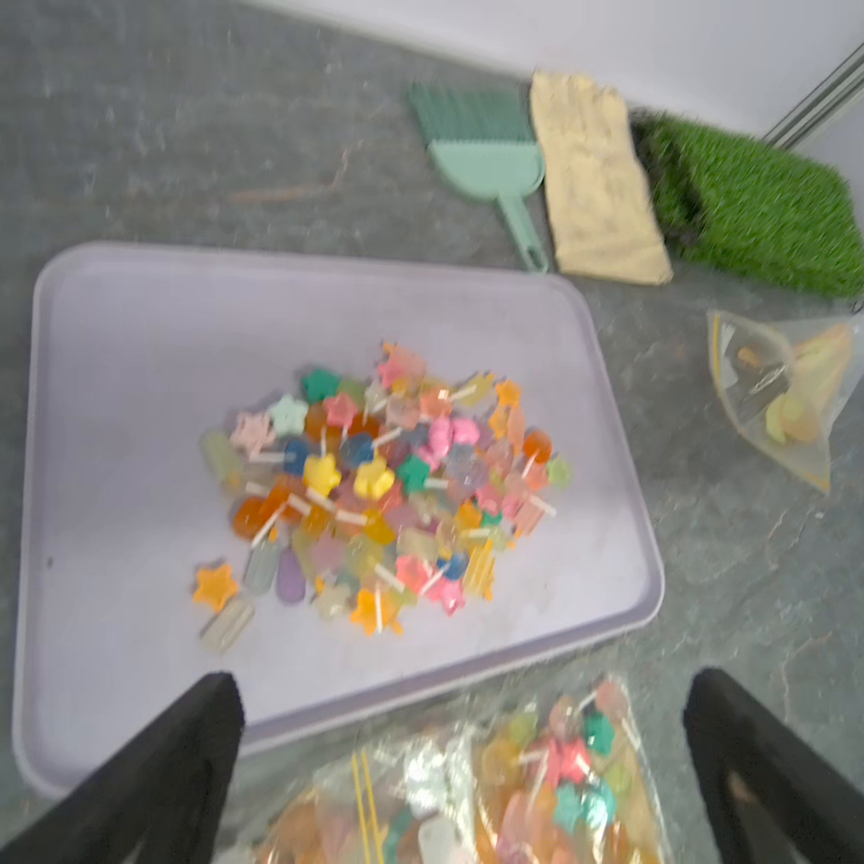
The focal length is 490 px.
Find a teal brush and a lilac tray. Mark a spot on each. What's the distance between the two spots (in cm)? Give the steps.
Teal brush: pixel (477, 130), depth ~ 45.5 cm
Lilac tray: pixel (175, 337), depth ~ 29.6 cm
Gap in the image plane ~ 28.4 cm
Depth gap = 45.5 - 29.6 = 15.9 cm
Distance = sqrt(gap in the image plane**2 + depth gap**2) = sqrt(28.4**2 + 15.9**2) = 32.5 cm
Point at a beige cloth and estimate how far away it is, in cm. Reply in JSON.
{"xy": [607, 235], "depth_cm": 47.6}
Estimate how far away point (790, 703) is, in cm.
38.1
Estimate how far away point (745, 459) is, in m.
0.46
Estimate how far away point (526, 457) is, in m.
0.36
